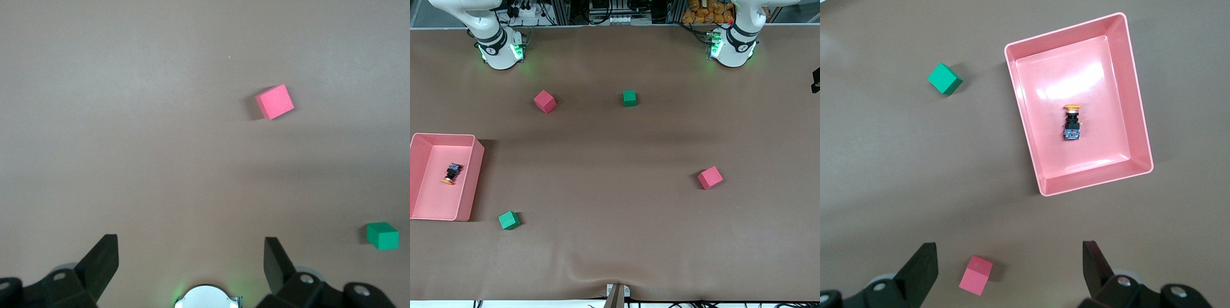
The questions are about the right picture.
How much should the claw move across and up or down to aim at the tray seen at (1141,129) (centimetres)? Shift it 25.5 cm right and 7.2 cm up.
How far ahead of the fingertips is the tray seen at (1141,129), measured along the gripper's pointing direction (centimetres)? Close to 36.2 cm.
